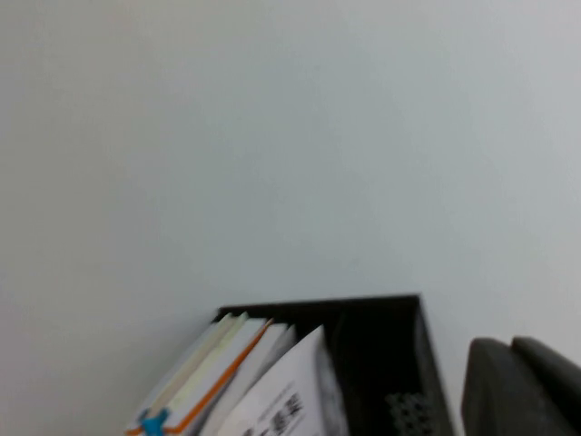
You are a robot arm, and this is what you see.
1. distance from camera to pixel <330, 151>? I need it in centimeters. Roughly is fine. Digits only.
45
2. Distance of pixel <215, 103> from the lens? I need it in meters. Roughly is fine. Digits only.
0.46
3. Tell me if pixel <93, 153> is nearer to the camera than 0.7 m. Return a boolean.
true
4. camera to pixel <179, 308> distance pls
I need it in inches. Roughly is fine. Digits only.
19
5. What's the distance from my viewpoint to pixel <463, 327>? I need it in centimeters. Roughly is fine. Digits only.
45
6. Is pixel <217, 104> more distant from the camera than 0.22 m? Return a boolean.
true
